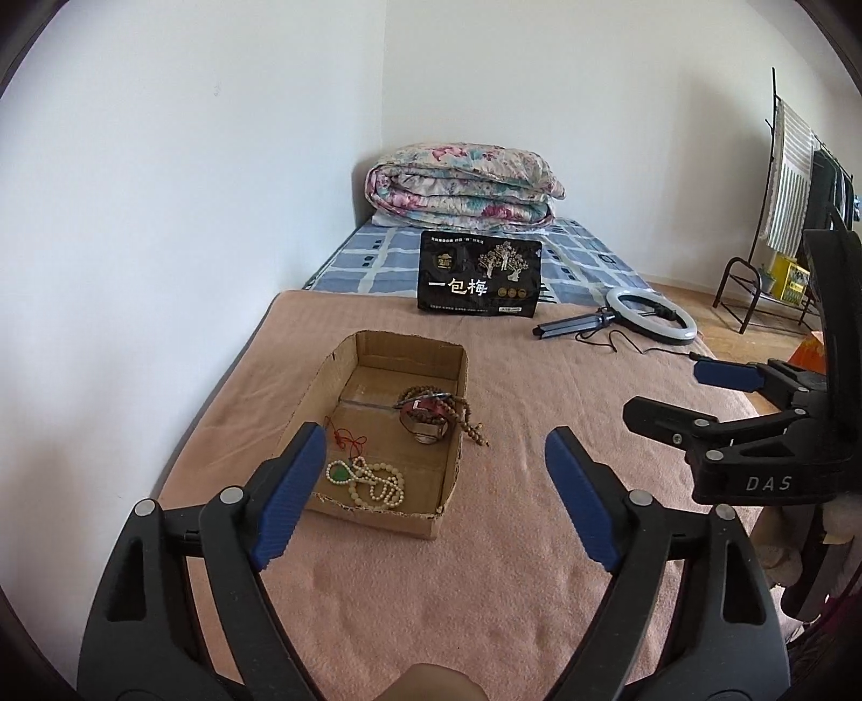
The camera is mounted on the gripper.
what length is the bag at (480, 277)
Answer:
About 0.237 metres
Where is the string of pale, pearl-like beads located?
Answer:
The string of pale beads is inside the open cardboard box.
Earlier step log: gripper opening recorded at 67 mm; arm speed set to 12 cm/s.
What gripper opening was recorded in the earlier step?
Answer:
67 mm.
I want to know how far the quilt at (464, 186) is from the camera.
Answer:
About 1.122 metres
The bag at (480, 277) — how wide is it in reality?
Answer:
About 0.150 metres
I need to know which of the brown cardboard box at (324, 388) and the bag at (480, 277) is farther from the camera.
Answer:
The bag
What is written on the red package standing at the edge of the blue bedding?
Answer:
The package is black; it reads 一包梅.
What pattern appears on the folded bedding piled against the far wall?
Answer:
A multicoloured floral pattern.
